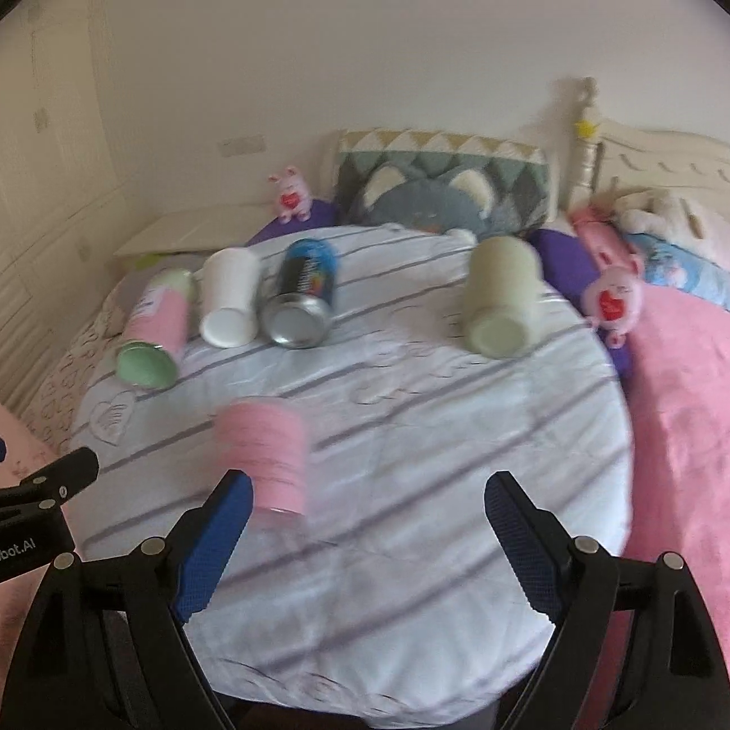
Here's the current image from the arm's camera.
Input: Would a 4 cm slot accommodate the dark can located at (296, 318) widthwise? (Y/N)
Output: N.
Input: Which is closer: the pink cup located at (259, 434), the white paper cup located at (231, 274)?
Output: pink cup
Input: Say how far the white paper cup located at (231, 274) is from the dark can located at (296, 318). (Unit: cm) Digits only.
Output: 9
